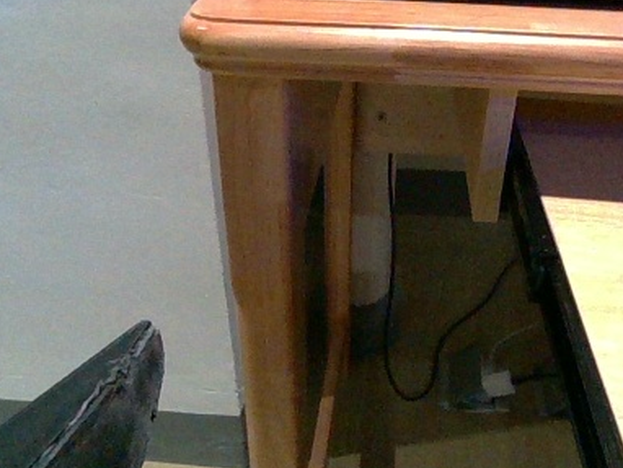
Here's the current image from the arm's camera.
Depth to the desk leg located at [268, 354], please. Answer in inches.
16.6
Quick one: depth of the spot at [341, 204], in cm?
89.0
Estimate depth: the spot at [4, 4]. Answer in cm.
62.0
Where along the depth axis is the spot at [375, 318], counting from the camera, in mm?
1093
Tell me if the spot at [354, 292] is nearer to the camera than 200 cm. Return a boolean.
true
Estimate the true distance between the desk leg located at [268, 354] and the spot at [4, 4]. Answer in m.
0.437
